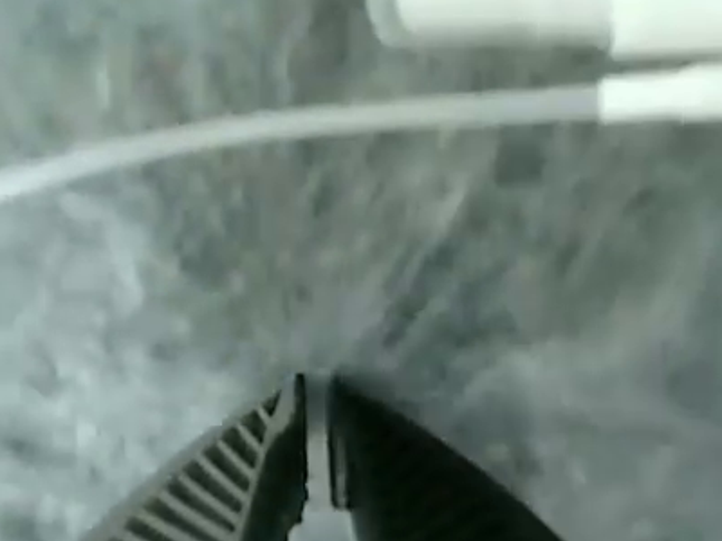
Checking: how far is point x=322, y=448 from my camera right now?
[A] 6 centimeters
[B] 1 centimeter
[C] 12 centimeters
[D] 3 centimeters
[C] 12 centimeters
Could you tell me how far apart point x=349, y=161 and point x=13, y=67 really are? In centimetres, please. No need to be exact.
4 centimeters
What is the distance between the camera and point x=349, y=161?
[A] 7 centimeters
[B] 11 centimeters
[B] 11 centimeters
